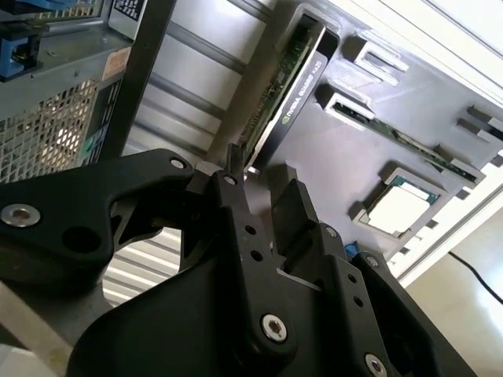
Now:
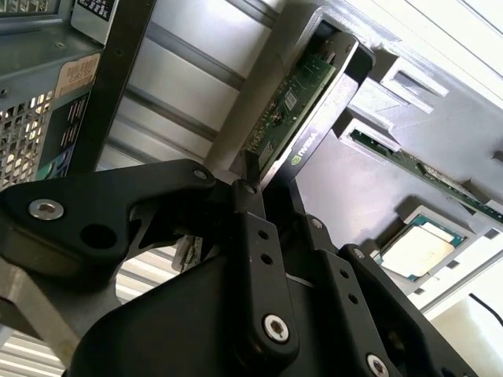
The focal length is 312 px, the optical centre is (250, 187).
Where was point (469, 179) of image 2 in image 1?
[439, 144]
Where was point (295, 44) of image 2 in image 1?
[284, 33]
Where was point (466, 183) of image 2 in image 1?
[436, 147]
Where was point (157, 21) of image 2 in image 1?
[175, 20]
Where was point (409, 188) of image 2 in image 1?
[388, 153]
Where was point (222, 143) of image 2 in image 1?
[229, 120]
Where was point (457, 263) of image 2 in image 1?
[436, 223]
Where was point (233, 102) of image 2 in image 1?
[237, 85]
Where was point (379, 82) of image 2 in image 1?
[353, 61]
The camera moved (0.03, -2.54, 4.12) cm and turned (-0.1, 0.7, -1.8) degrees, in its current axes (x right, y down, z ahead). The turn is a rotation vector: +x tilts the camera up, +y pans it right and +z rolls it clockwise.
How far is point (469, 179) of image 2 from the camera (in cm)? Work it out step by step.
In image 1: (439, 144)
Lens distortion: small
Without the rotation = (439, 144) rotated by (0.1, -0.7, 1.8) degrees = (435, 150)
Disparity in x = 435 - 469 = -34 px
Pixels from centre = 435 - 250 = 185 px
Depth = (focal length · move right - pixels from centre · move ahead) / disparity = (312 · 0.03 - 185 · 4.12) / (-34) = (9.36 - 762.2) / (-34) = -752.84 / (-34) = 22.1 cm
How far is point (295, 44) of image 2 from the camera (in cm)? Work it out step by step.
In image 1: (284, 33)
Lens distortion: small
Without the rotation = (284, 33) rotated by (0.1, -0.7, 1.8) degrees = (285, 34)
Disparity in x = 285 - 295 = -10 px
Pixels from centre = 285 - 250 = 35 px
Depth = (focal length · move right - pixels from centre · move ahead) / disparity = (312 · 0.03 - 35 · 4.12) / (-10) = (9.36 - 144.2) / (-10) = -134.84 / (-10) = 13.5 cm
